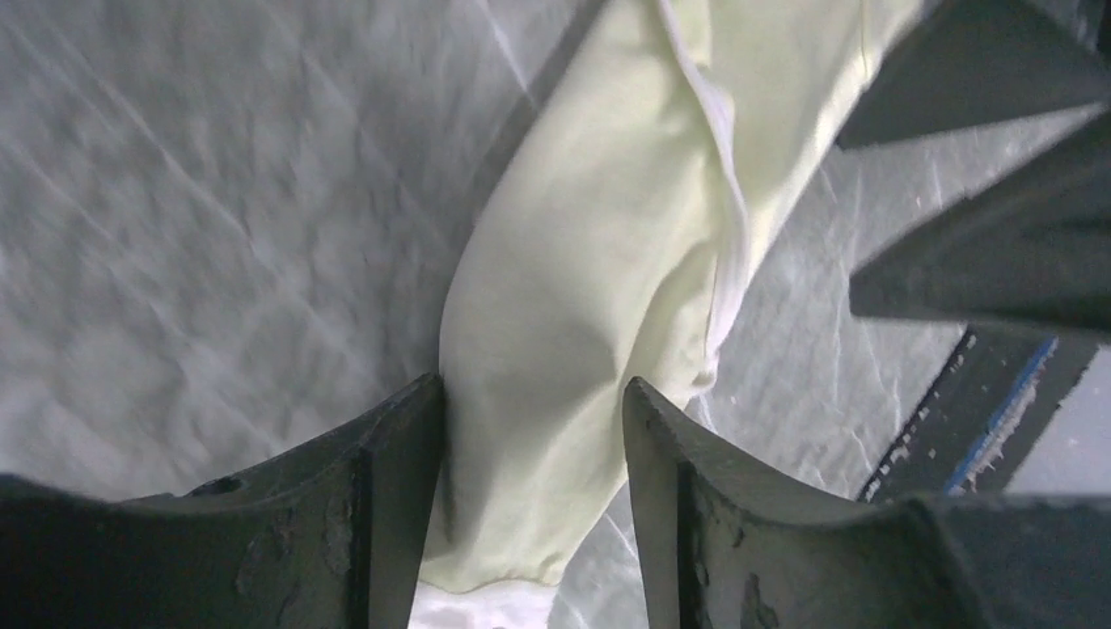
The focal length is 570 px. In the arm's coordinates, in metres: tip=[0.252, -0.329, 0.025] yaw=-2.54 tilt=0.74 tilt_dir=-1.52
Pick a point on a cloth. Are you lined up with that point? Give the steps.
Cloth: at (680, 138)
Where the gripper would land if lowered vertically: (530, 384)
Gap right in the image ≈ 0.039 m
Gap up in the image ≈ 0.063 m
Image right, in the arm's axes = (cos(yaw), sin(yaw)) = (cos(-2.54), sin(-2.54)) = (-0.824, -0.566)
Image up, in the arm's axes = (-sin(yaw), cos(yaw)) = (0.566, -0.824)
Move = gap right * image right + gap up * image up = 0.039 * (-0.824, -0.566) + 0.063 * (0.566, -0.824) = (0.004, -0.074) m
New position = tip + move = (0.252, -0.329) + (0.004, -0.074) = (0.256, -0.403) m
Length of the move = sqrt(0.004^2 + (-0.074)^2) = 0.074 m
Lined up (within 0.02 m)? 0.074 >= 0.02, so no
